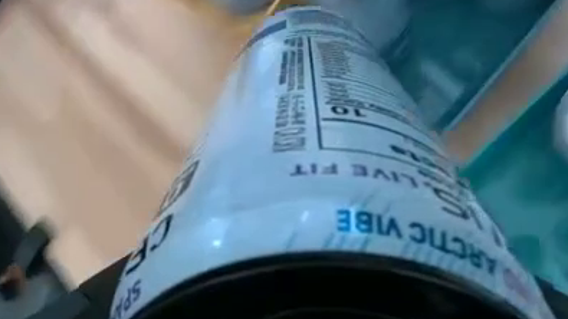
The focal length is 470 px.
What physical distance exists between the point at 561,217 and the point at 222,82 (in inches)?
11.30

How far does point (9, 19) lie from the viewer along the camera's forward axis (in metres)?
0.551

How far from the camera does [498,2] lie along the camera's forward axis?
1.144 ft

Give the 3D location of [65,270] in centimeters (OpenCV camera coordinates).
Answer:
(-22.4, 11.4, 46.2)

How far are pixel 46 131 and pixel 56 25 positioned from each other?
0.125 m

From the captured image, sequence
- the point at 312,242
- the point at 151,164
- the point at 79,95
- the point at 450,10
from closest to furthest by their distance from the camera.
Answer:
the point at 312,242
the point at 450,10
the point at 151,164
the point at 79,95

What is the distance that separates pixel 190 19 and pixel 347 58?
15.08 inches

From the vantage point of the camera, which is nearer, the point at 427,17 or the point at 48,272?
the point at 427,17

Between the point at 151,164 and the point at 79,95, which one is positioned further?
the point at 79,95

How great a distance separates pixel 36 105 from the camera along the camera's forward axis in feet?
1.680

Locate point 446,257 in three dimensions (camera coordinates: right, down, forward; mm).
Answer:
(18, 11, 54)

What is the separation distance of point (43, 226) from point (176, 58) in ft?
0.748

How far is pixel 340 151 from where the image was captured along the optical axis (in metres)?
0.066

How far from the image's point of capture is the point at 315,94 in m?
0.086

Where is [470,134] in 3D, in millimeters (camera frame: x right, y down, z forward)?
(136, -18, 350)

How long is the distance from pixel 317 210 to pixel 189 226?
0.056 ft

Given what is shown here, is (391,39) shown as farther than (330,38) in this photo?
Yes

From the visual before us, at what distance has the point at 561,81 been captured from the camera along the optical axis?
300mm

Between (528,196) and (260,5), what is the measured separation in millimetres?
232

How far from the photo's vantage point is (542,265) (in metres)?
0.320

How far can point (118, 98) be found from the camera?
0.471m

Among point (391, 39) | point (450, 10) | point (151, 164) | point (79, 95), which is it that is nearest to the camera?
point (391, 39)

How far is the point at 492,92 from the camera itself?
0.350 m
